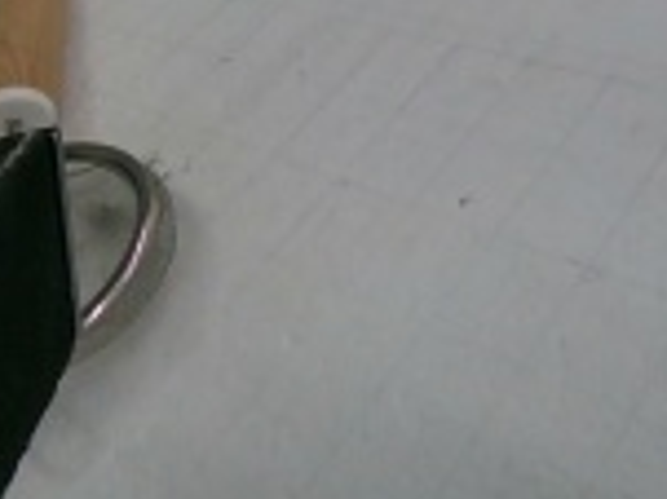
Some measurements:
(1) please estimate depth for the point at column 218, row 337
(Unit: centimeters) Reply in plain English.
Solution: The point at column 218, row 337 is at a depth of 18.6 centimeters.
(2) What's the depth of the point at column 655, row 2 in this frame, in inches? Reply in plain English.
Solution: The point at column 655, row 2 has a depth from the camera of 8.5 inches.
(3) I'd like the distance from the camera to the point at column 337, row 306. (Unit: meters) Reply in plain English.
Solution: In camera coordinates, the point at column 337, row 306 has a depth of 0.183 meters.
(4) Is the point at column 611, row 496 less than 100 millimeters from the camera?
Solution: no
